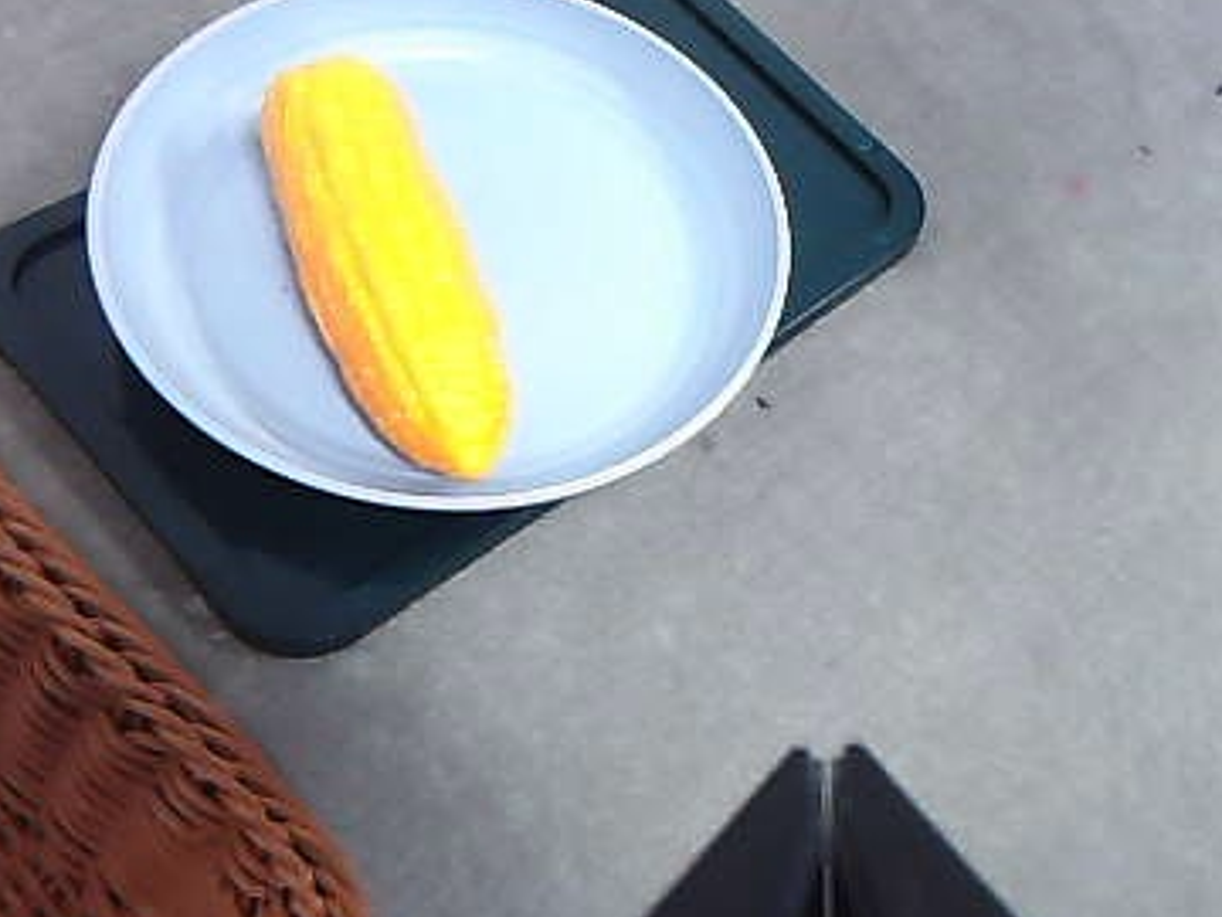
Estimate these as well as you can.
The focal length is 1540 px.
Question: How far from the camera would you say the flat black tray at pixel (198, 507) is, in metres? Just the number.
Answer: 0.425

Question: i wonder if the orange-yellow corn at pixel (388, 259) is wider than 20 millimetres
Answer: yes

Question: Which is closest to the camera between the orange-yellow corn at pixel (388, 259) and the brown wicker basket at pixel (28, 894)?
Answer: brown wicker basket

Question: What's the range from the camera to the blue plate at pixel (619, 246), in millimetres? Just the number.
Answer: 506

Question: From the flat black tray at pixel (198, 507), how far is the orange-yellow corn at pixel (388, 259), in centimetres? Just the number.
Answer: 8.6

